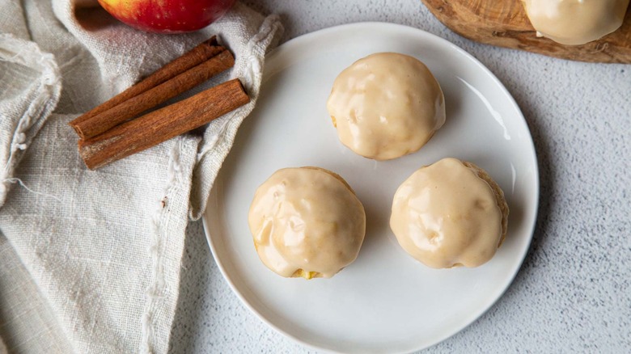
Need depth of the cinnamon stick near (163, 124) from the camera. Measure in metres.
0.446 metres
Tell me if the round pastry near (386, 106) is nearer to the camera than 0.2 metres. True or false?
False
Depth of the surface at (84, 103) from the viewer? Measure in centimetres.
46.9 centimetres
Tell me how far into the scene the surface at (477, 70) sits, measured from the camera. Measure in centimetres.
45.4 centimetres
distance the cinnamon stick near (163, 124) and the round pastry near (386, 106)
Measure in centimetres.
11.2 centimetres
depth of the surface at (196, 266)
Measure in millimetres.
467 millimetres
